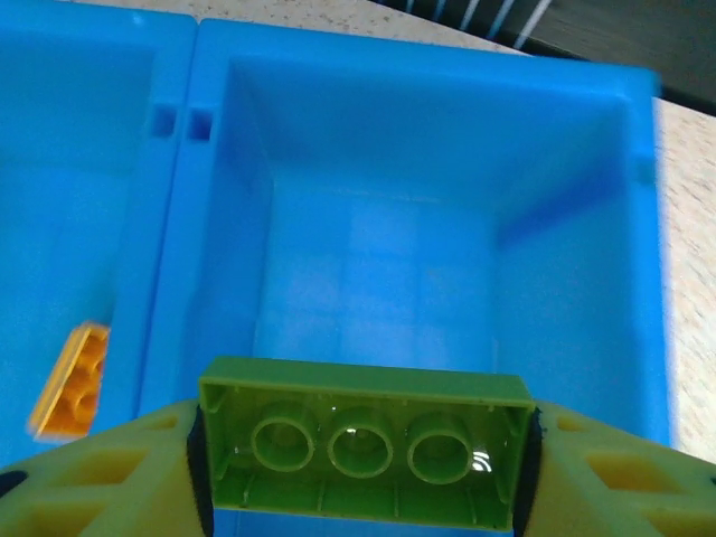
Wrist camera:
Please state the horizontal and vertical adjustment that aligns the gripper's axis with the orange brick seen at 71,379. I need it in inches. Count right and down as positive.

[-5.0, 2.2]

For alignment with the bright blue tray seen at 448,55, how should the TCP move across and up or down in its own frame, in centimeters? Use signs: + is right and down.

[2.7, -7.0]

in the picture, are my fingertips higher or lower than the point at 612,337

lower

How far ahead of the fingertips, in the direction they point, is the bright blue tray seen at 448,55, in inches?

3.6

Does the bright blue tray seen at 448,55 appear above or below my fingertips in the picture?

above

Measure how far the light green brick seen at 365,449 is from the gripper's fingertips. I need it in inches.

0.3

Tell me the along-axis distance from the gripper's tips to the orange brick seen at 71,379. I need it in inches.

3.0

